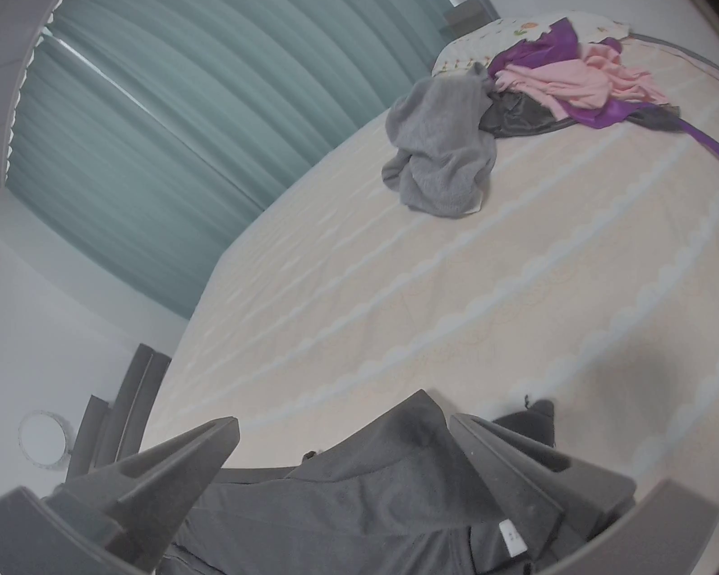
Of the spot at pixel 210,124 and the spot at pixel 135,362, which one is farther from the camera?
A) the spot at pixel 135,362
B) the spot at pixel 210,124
A) the spot at pixel 135,362

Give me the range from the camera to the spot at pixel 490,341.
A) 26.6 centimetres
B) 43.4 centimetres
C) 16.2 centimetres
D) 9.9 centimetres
C) 16.2 centimetres

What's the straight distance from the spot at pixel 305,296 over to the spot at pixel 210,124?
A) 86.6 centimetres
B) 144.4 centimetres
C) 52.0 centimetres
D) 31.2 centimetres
B) 144.4 centimetres

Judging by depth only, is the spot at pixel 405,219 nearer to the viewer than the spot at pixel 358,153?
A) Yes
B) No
A) Yes

